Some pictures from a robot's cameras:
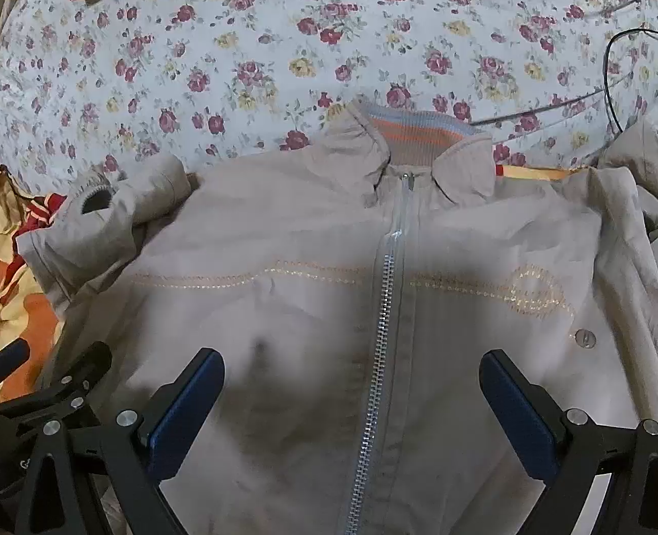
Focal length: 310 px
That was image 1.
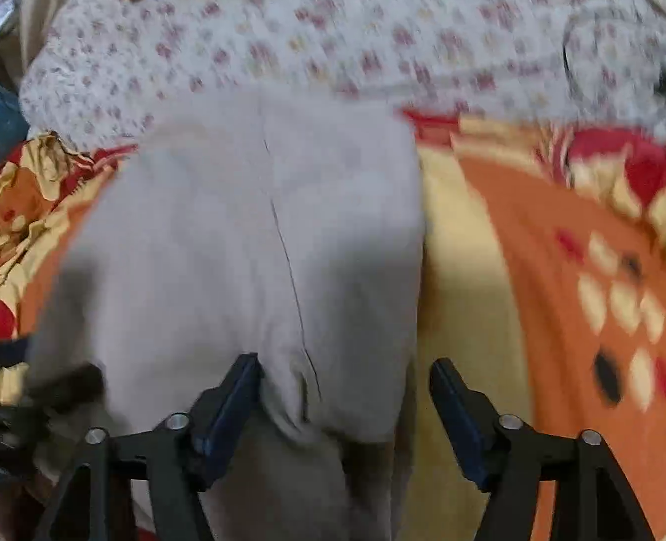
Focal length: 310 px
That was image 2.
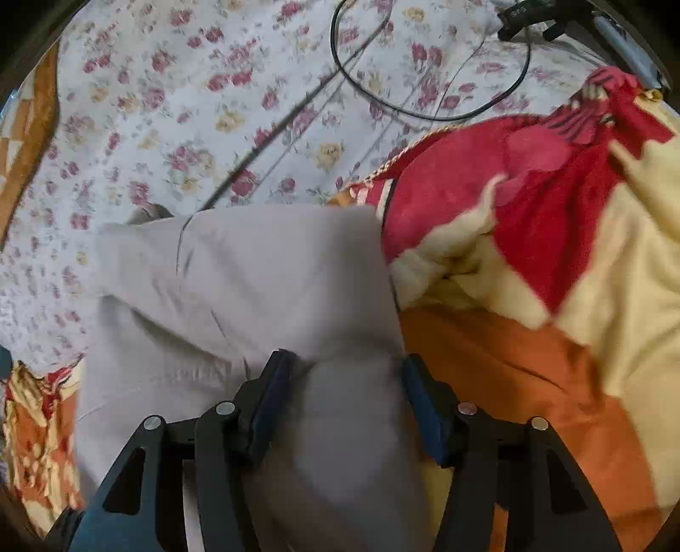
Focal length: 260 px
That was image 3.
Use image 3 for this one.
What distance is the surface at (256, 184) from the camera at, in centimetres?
21.1 cm
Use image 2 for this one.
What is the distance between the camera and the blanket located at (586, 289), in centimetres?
15.1 cm
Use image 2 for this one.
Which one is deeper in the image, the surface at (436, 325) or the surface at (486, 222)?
The surface at (486, 222)
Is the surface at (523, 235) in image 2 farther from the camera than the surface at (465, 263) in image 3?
Yes
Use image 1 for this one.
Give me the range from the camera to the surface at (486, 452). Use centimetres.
11.1 cm
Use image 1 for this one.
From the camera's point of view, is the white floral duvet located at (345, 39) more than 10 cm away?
Yes
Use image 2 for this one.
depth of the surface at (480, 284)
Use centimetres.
16.7 cm
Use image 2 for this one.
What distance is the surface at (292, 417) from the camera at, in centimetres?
9.3 cm
